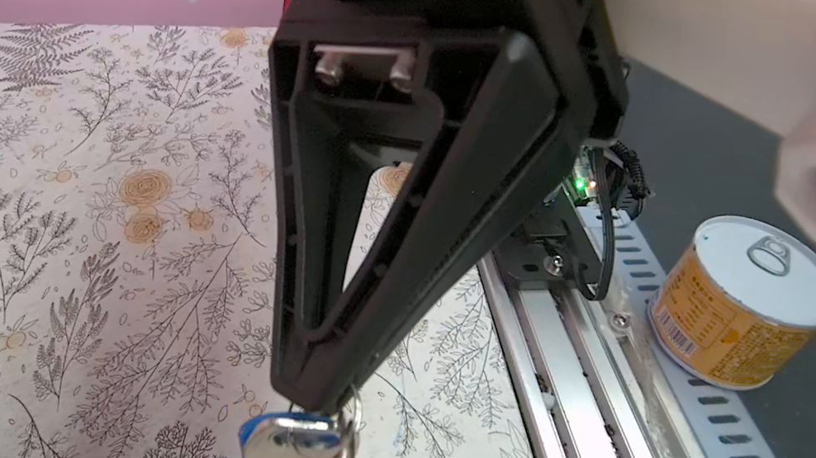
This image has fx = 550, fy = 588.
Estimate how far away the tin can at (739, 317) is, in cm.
31.3
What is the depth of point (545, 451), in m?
0.302
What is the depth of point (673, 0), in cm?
10.0
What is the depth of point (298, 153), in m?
0.129
